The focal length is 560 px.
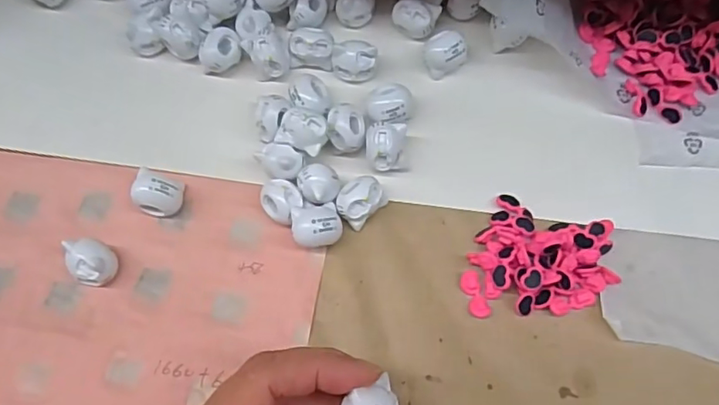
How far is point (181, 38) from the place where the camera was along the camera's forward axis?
309 mm

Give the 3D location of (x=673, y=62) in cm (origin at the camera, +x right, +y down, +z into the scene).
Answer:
(18.0, -8.0, 31.7)

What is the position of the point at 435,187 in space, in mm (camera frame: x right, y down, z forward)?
(42, -8, 308)

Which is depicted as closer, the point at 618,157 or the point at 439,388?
the point at 439,388

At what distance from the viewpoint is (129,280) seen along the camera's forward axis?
284 mm

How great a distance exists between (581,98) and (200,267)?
23.2cm

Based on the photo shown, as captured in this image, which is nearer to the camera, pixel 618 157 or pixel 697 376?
pixel 697 376

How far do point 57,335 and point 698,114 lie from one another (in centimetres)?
35.8

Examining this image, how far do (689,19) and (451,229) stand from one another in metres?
0.189

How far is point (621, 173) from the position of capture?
304 millimetres

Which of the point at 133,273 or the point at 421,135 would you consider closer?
the point at 133,273

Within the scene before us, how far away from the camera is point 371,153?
0.294 meters

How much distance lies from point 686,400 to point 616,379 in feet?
0.107

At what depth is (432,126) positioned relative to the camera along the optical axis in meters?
0.317

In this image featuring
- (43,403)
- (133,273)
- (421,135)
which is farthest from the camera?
(421,135)

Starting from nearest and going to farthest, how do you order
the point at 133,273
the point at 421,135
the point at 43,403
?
the point at 43,403 → the point at 133,273 → the point at 421,135

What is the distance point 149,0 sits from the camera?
1.068ft

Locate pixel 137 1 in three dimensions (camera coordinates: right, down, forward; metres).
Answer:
(-0.131, -0.118, 0.326)

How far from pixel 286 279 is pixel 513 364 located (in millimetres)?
120

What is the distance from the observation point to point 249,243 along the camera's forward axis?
11.59 inches

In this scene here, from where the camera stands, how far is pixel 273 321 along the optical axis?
0.276m

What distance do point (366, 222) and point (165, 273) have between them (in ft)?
0.353

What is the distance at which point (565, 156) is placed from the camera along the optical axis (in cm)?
31.0
